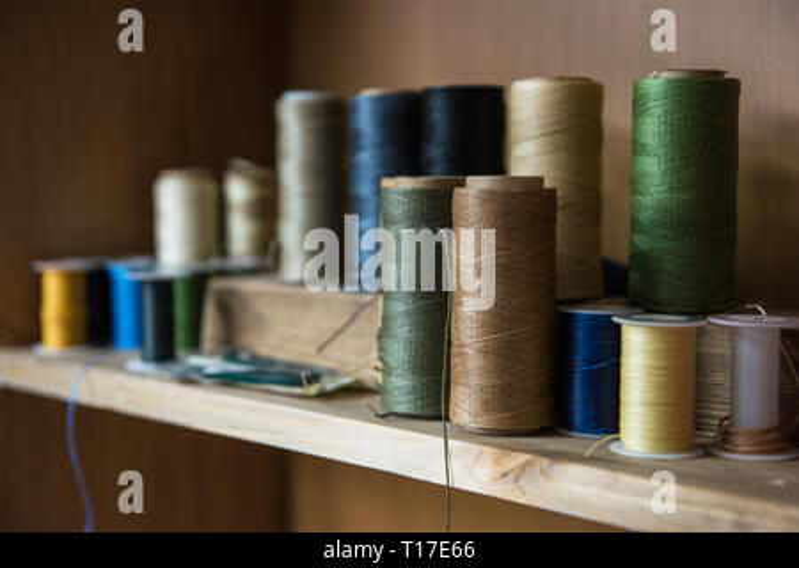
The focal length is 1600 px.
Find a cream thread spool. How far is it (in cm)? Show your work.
Pixel: (565, 167)
Endpoints: (547, 78), (588, 297)
Size in pixels = sqrt((588 - 547)^2 + (297 - 78)^2) = 223 px
Real size ≈ 11.4 cm
Distance = focal length * real size / size in pixels = 1600 * 11.4 / 223 = 81.8 cm
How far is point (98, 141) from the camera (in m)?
1.062
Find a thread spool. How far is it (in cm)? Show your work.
Pixel: (514, 313)
Endpoints: (501, 432), (508, 176)
Size in pixels = sqrt((508 - 501)^2 + (432 - 176)^2) = 256 px
Real size ≈ 12.1 cm
Distance = focal length * real size / size in pixels = 1600 * 12.1 / 256 = 75.6 cm
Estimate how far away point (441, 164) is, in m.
0.875
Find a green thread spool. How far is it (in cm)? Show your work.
Pixel: (684, 190)
Endpoints: (680, 311), (688, 71)
Size in pixels = sqrt((688 - 680)^2 + (311 - 71)^2) = 240 px
Real size ≈ 11.7 cm
Distance = focal length * real size / size in pixels = 1600 * 11.7 / 240 = 78.0 cm
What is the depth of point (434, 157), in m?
0.878
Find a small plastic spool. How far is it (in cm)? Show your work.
Pixel: (657, 325)
Endpoints: (657, 458), (659, 315)
Size in pixels = sqrt((659 - 657)^2 + (458 - 315)^2) = 143 px
Real size ≈ 6.7 cm
Distance = focal length * real size / size in pixels = 1600 * 6.7 / 143 = 75.0 cm
